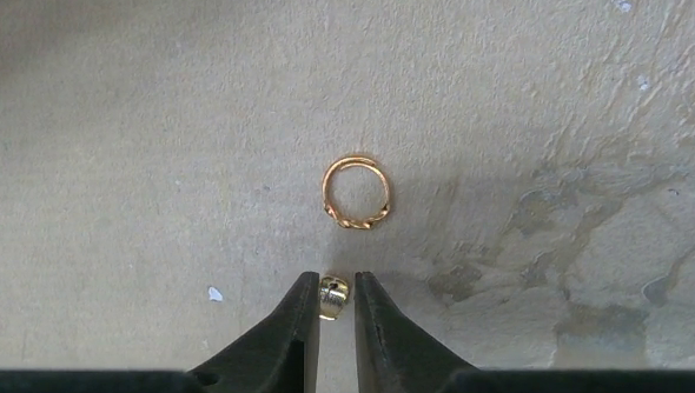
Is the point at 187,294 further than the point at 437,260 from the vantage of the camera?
Yes

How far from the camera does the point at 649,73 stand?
125 mm

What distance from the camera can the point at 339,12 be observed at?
13.7cm

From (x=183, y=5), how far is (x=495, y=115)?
0.299ft

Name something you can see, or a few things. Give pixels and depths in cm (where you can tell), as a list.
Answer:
- mottled beige table (68,175): 17.1 cm
- gold ring (357,192)

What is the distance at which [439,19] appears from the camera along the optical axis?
0.132 meters

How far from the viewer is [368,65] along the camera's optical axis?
139 mm

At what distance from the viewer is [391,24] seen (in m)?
0.135

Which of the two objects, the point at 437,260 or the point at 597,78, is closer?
the point at 597,78

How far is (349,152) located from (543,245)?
0.061 meters

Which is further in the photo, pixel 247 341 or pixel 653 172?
pixel 653 172

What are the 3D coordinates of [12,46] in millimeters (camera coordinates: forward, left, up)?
(161, 105, 47)

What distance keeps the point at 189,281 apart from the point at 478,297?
0.096m

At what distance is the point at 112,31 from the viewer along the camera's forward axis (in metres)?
0.152

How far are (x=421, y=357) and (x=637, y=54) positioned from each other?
9.3 cm

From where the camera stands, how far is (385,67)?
5.45 inches

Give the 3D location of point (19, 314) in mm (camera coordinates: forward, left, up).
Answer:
(197, 130, -47)

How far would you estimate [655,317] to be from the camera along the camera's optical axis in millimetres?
142
